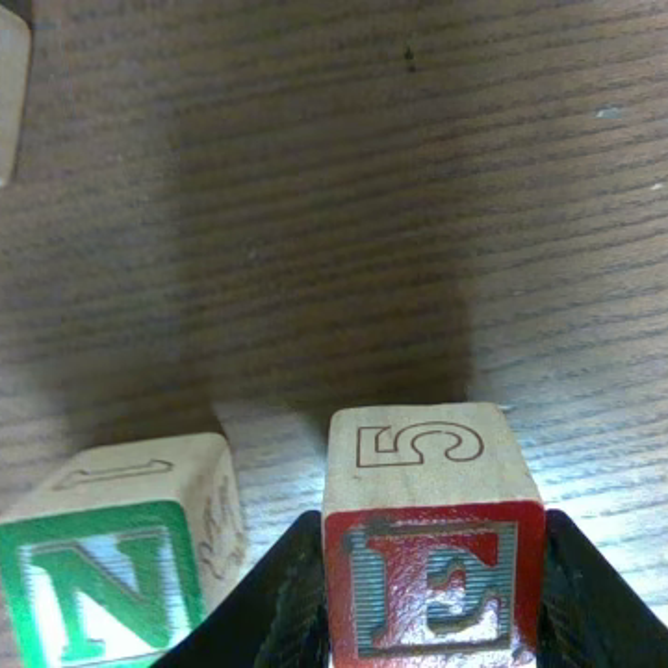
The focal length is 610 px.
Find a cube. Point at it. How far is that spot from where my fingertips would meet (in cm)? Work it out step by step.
Where the fingertips would meet: at (416, 547), depth ≈ 9.5 cm
Cube: at (431, 500), depth ≈ 8.0 cm
Forward = object depth - fingertip depth = 8.0 - 9.5 = -1.5 cm
Right of the fingertips ≈ 0.2 cm
Down from the fingertips ≈ -1.2 cm
Total distance = √(forward² + right² + down²) = √((-1.5)² + 0.2² + (-1.2)²) = 1.9 cm
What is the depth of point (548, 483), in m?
0.13
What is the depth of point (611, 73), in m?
0.11
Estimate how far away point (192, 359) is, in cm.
11.7
